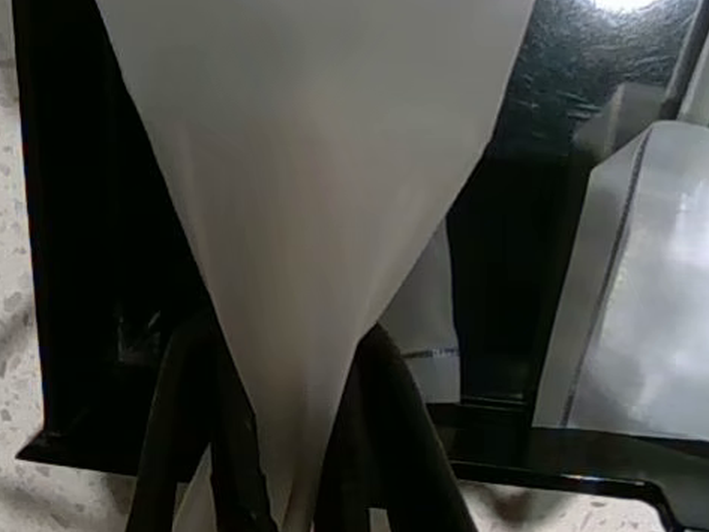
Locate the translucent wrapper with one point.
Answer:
(308, 131)

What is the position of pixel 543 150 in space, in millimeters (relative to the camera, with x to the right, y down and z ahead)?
(36, -22, 207)

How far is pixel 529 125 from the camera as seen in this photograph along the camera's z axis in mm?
206

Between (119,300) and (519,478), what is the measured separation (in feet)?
0.316

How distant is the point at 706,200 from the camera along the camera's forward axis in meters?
0.183

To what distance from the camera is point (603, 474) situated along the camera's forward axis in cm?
19.6

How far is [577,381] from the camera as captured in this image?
20.4 cm

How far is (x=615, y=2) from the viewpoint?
19.8 centimetres

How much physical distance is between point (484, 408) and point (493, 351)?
0.012 meters

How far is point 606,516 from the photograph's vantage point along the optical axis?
236 millimetres

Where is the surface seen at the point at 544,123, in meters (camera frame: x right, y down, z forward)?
(0.036, -0.027, 0.205)

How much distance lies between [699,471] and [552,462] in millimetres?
27

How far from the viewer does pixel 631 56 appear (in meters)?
0.201

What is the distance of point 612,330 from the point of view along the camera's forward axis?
0.196 metres

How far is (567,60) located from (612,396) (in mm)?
66
